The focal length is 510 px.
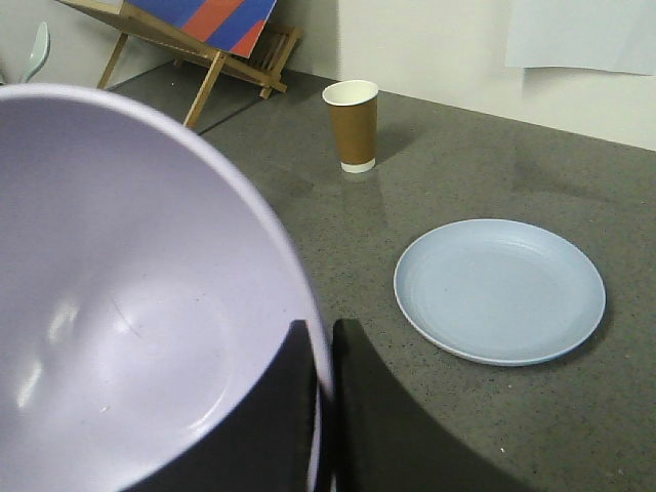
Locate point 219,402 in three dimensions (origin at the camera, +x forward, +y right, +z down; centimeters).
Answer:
(15.5, -3.3, 5.3)

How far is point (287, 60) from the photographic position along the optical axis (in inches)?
48.65

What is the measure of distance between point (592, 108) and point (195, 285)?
812 millimetres

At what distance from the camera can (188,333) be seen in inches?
6.26

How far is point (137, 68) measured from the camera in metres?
1.362

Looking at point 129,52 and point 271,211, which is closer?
point 271,211

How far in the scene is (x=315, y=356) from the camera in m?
0.098

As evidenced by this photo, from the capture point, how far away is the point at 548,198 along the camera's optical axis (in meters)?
0.715

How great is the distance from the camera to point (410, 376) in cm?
51.9

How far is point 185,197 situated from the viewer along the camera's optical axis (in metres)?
0.140

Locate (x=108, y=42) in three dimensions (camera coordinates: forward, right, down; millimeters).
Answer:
(1296, -560, -469)

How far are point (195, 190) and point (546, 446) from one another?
0.429m

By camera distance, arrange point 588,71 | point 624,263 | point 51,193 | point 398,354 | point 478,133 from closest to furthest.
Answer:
point 51,193
point 398,354
point 624,263
point 588,71
point 478,133

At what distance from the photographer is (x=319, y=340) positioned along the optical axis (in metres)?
0.103

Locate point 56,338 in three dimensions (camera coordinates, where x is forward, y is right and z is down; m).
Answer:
(0.159, -0.085, 0.034)

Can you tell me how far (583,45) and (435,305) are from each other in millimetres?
458

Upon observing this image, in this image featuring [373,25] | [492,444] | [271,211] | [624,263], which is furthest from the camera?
[373,25]

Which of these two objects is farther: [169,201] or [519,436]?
[519,436]

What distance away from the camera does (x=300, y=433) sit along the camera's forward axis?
7.3cm

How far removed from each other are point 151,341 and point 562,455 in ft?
1.332

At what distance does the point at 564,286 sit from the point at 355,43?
698mm

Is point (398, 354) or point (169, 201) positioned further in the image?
point (398, 354)

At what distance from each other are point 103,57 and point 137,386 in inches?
52.87
